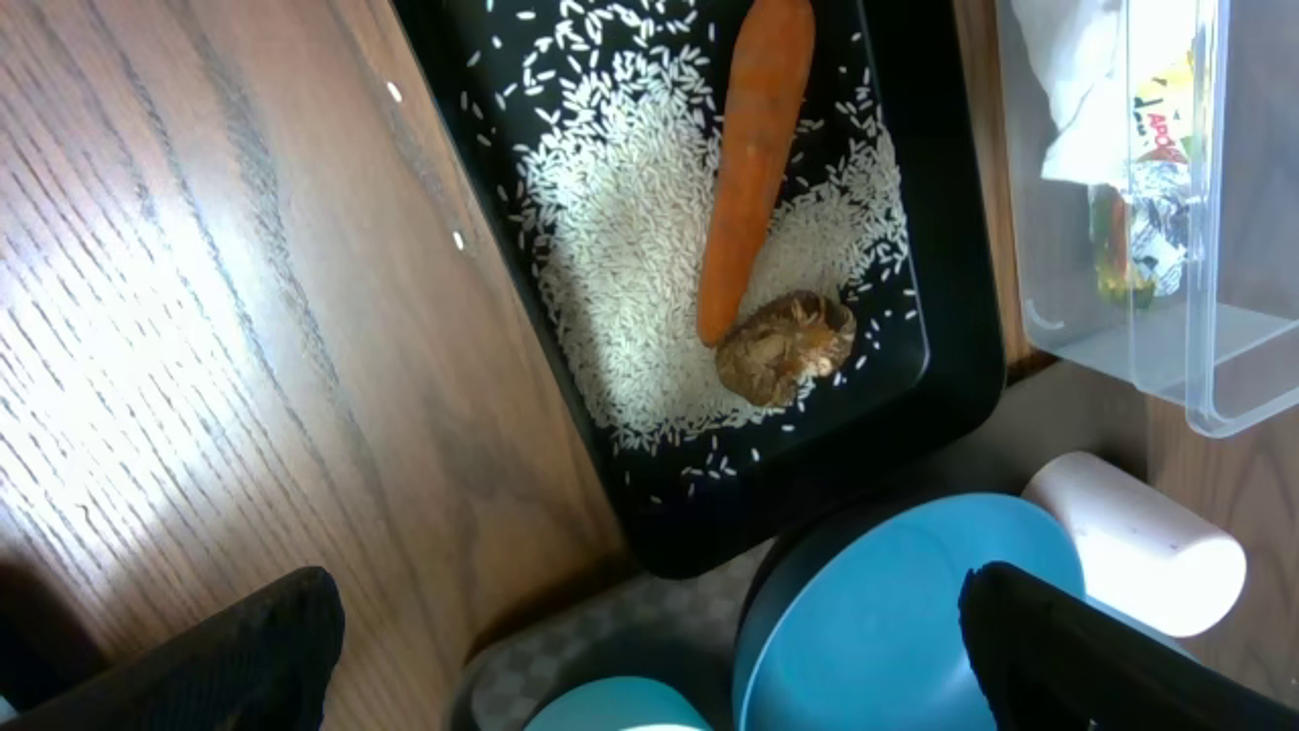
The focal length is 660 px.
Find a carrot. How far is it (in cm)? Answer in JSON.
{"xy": [778, 33], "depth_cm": 23.4}
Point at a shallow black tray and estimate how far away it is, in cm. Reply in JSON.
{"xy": [900, 413], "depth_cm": 32.7}
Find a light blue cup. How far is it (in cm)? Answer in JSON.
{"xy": [593, 701], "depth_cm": 30.1}
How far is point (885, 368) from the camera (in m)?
0.324
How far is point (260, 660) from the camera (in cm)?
7.6
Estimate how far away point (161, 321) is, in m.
0.226
